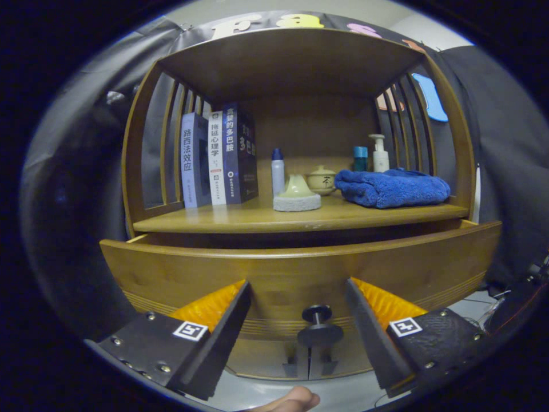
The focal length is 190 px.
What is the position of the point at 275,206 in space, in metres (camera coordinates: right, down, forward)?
(0.001, 0.000, 0.281)

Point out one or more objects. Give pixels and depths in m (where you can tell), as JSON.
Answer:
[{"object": "folded blue towel", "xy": [392, 187], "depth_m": 0.225}, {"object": "bamboo-coloured slatted cabinet", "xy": [294, 68]}, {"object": "blue cap", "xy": [277, 154], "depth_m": 0.445}, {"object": "small dark round knob", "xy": [318, 327]}, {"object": "white pump bottle", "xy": [380, 153], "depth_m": 0.432}, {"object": "countertop shelf", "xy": [248, 220], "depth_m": 0.227}]

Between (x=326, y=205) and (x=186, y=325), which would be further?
(x=326, y=205)

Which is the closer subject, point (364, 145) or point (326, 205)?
point (326, 205)

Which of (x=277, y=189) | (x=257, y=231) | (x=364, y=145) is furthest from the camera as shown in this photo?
(x=364, y=145)

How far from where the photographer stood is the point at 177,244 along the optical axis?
0.23 metres

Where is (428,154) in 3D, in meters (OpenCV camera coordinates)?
(0.309, -0.129, 0.273)

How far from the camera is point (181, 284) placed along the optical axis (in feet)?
0.51

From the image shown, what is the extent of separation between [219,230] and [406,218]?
22.9 cm

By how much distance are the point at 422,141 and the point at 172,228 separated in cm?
51.1

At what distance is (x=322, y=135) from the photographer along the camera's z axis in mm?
520

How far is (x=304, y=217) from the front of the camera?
0.23 m

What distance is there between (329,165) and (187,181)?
391 millimetres

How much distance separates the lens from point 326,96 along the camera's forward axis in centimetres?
49.7

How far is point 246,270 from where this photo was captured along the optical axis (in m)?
0.15

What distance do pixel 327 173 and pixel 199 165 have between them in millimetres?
295

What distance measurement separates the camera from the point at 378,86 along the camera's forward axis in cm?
37.3

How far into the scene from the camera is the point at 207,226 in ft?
0.71
